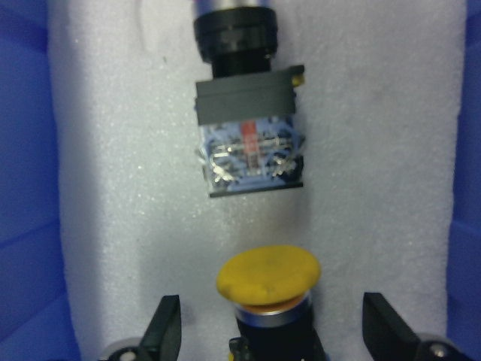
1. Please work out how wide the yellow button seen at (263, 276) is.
0.041 meters
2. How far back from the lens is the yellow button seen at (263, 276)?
0.132 meters
